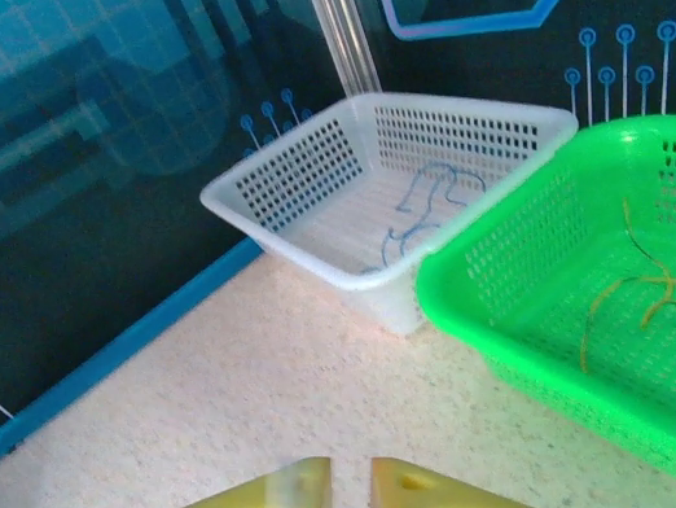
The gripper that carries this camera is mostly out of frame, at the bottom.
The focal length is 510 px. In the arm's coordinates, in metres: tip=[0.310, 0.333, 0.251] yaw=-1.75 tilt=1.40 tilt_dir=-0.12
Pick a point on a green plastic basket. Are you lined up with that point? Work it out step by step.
Green plastic basket: pixel (510, 263)
Spot straight below the gripper: below the picture
Offset right in the picture ≈ 0.075 m
Offset up in the picture ≈ 0.284 m
Picture right, in the arm's axes = (cos(yaw), sin(yaw)) = (cos(-1.75), sin(-1.75)) = (-0.178, -0.984)
Picture up, in the arm's axes = (-sin(yaw), cos(yaw)) = (0.984, -0.178)
Move = offset right * picture right + offset up * picture up = 0.075 * (-0.178, -0.984) + 0.284 * (0.984, -0.178) = (0.266, -0.124) m
Goal = tip + move = (0.310, 0.333) + (0.266, -0.124) = (0.576, 0.209) m
Distance to move = sqrt(0.266^2 + (-0.124)^2) = 0.293 m
Lined up (within 0.02 m)? 0.293 >= 0.02, so no
